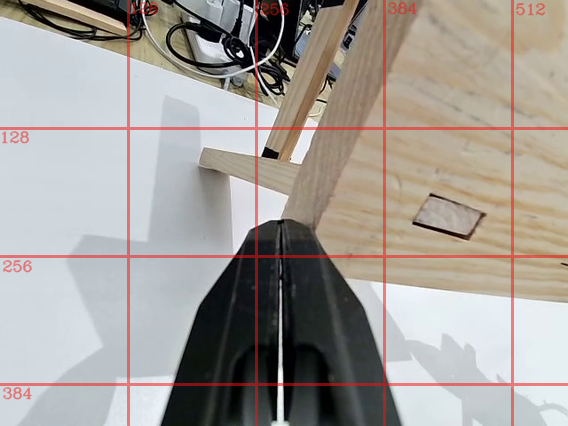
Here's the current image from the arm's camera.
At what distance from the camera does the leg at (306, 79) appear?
From the viewpoint of this photo, the leg at (306, 79) is 21.1 cm away.

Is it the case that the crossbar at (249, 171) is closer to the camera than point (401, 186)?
no

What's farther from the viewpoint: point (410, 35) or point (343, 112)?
Between point (343, 112) and point (410, 35), the one that lies farther from the camera is point (343, 112).

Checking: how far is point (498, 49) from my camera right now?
In this image, the depth of point (498, 49) is roughly 6.9 cm.

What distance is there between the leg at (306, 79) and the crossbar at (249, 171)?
From the leg at (306, 79) to the crossbar at (249, 171) it is 9.0 cm.

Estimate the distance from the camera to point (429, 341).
As far as I can tell, point (429, 341) is 30.3 cm from the camera.

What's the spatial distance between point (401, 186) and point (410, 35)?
A straight line from point (401, 186) to point (410, 35) would be 4.0 cm long.

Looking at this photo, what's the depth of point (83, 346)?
From the lens, point (83, 346) is about 15.9 cm away.

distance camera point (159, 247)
The distance between the lens and point (159, 247) is 21.9 cm.

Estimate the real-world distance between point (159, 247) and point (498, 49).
The straight-line distance between point (159, 247) and point (498, 49) is 22.7 cm.

